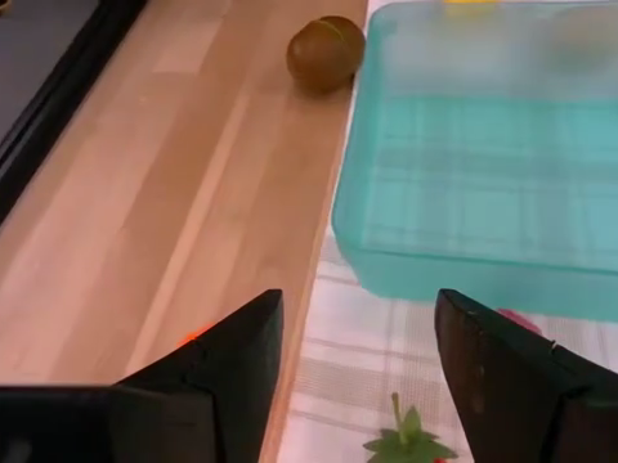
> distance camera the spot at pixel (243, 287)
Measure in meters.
approx. 0.257m
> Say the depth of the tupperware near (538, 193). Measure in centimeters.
approx. 25.8cm
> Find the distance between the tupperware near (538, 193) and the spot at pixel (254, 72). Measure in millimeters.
approx. 249mm
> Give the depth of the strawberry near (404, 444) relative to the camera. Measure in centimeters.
approx. 19.7cm
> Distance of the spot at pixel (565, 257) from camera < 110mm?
nope
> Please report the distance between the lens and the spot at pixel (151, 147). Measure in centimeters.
approx. 33.6cm
